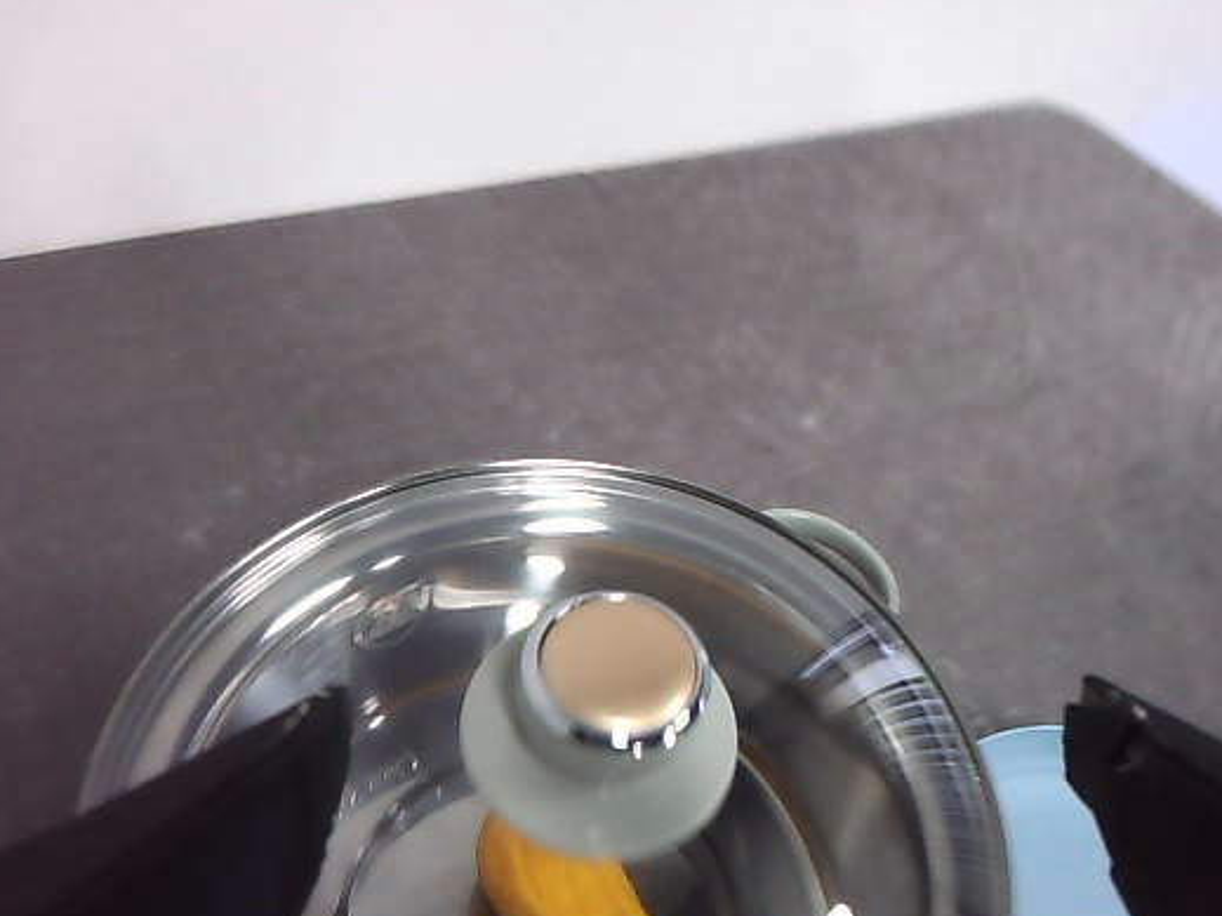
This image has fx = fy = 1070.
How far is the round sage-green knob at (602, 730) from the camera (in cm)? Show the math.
Real size ≈ 6.4 cm
Edges: (478, 793), (716, 674)
Size in the image = sqrt((716 - 478)^2 + (793 - 674)^2) = 266 px
Distance from the camera = focal length * real size / size in the image = 1070 * 6.4 / 266 = 25.7 cm
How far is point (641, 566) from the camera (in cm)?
37.5
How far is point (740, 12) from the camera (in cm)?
75.8
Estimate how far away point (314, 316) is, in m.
0.60
